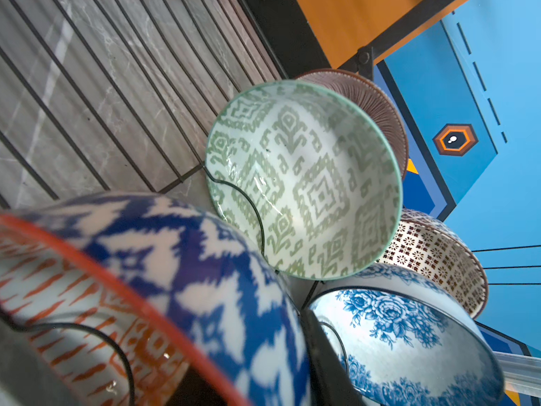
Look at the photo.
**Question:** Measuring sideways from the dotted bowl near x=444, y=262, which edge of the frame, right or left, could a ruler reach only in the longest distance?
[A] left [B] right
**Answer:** [A] left

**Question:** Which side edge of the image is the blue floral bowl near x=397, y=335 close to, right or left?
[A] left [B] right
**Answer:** [B] right

